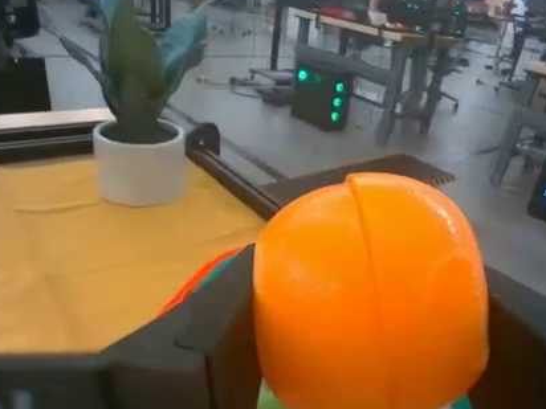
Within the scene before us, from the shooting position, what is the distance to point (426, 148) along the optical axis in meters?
3.44

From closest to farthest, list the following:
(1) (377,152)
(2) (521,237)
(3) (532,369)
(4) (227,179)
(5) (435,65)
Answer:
(3) (532,369)
(4) (227,179)
(2) (521,237)
(1) (377,152)
(5) (435,65)

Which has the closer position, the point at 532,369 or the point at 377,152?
the point at 532,369

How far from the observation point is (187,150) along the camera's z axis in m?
0.63

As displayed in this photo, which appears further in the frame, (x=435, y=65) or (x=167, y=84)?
(x=435, y=65)

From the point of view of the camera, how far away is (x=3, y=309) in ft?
1.14

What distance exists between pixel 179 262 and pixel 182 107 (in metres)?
3.51

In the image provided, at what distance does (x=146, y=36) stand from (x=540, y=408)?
438 millimetres

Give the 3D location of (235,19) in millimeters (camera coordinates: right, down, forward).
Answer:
(-410, -2065, 4840)

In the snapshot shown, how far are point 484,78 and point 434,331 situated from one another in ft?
15.19

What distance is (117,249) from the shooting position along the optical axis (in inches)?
16.90

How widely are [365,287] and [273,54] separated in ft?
15.13

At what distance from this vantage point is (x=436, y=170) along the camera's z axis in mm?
3058

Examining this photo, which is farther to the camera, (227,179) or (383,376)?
(227,179)

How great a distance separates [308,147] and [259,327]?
3149 mm

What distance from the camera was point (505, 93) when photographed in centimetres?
400.5

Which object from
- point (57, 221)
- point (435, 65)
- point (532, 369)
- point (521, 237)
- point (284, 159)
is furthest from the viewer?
point (435, 65)

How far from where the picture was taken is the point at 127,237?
0.45m

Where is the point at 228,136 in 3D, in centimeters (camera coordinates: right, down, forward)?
(-31.8, -49.8, 322.6)

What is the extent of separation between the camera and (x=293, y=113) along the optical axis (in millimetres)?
3829

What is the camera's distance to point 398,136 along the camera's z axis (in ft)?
11.96

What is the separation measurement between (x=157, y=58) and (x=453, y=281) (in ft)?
1.40

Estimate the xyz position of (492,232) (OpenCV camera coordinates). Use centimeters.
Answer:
(123.9, 15.7, 232.3)
